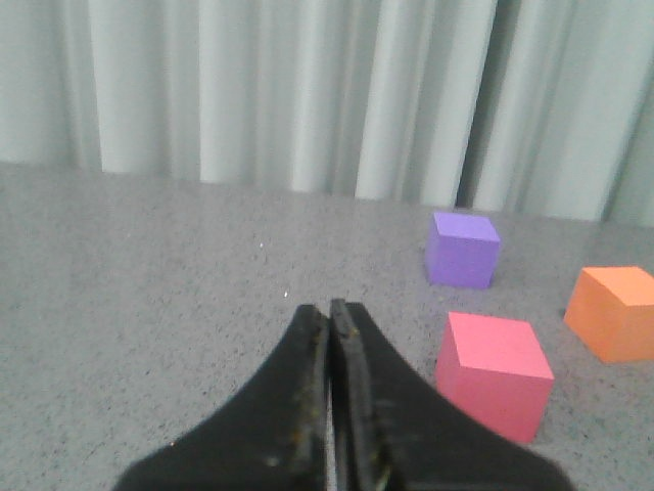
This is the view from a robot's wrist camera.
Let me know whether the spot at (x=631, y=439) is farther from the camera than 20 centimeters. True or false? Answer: True
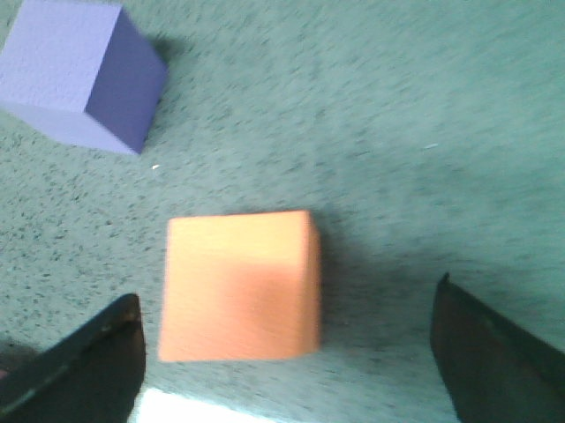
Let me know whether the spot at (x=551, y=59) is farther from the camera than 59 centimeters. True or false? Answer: False
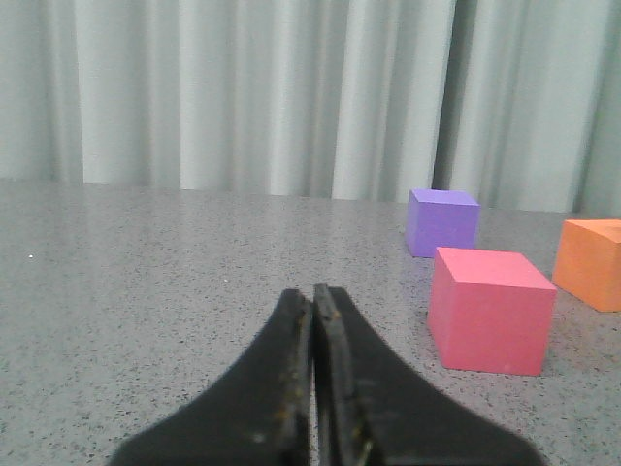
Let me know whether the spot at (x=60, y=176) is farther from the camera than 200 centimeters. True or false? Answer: False
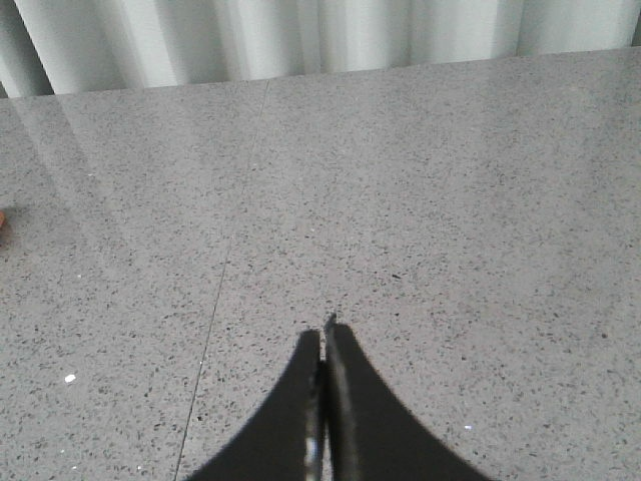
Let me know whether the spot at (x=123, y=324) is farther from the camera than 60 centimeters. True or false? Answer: False
